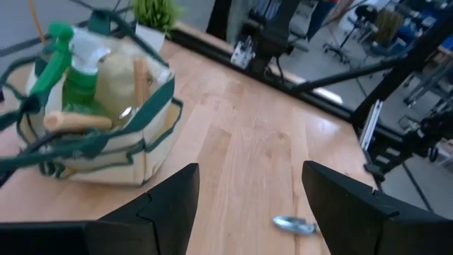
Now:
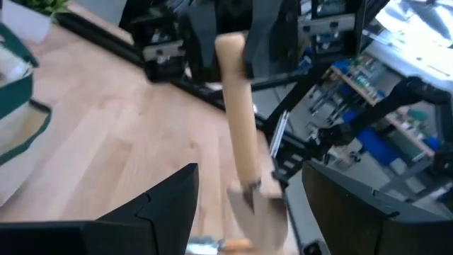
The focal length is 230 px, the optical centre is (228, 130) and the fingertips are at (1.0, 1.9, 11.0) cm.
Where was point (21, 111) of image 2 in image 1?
[167, 105]
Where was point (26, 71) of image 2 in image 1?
[169, 76]
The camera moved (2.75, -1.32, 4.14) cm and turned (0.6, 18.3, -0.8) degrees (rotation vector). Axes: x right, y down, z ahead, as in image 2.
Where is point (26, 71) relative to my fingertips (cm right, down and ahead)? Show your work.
Same point in image 1: (169, 76)
Lens distortion: small
With the camera's turn undone = (169, 76) rotated by (-0.6, -18.3, 0.8) degrees = (82, 69)
Disparity in x = 82 - 26 = 56 px
Pixels from centre = 82 - 228 = -146 px
Depth = (focal length * move right - pixels from centre * move ahead) / disparity = (230 * 2.75 - (-146) * 4.14) / 56 = (632.5 - (-604.44)) / 56 = 1236.94 / 56 = 22.1 cm
Right of the camera: about -19.7 cm
Down from the camera: about -5.7 cm
From the fingertips = (right, down, depth) - fingertips = (-19.7, -5.7, 22.1) - (1.0, 1.9, 11.0) = (-20.7, -7.6, 11.1) cm
Is that point where the fingertips would close? no
